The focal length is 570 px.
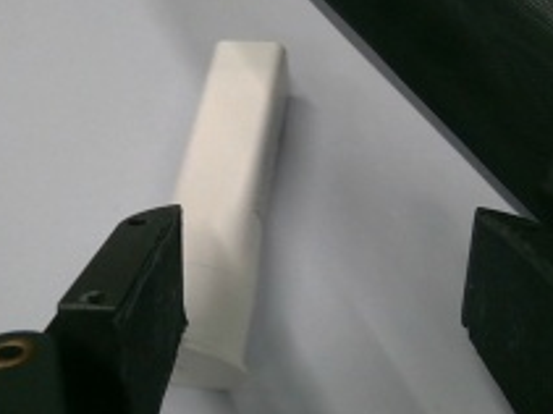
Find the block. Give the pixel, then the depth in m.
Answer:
[237,205], 0.127 m

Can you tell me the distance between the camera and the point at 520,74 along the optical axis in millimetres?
116

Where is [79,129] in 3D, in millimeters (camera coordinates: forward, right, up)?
(170, -59, 23)

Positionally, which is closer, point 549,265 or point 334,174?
point 549,265

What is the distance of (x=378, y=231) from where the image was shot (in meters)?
0.144

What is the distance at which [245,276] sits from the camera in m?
0.124

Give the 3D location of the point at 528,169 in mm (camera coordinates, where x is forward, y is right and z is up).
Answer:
(125, 55, 8)

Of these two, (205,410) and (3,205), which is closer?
(205,410)

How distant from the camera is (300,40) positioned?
18.1cm

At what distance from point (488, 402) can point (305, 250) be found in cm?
5.3

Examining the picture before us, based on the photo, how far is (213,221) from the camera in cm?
12.5

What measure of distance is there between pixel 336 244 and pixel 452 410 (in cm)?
4.6

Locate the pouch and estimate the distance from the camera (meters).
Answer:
(499, 48), 0.118 meters

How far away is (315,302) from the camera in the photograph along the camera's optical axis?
13.6 centimetres

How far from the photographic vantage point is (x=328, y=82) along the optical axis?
0.560 feet

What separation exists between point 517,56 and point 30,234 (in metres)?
0.127

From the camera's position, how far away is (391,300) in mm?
135

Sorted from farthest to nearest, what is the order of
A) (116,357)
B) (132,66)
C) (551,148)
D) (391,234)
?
1. (132,66)
2. (391,234)
3. (551,148)
4. (116,357)

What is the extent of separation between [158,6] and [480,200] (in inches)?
4.94
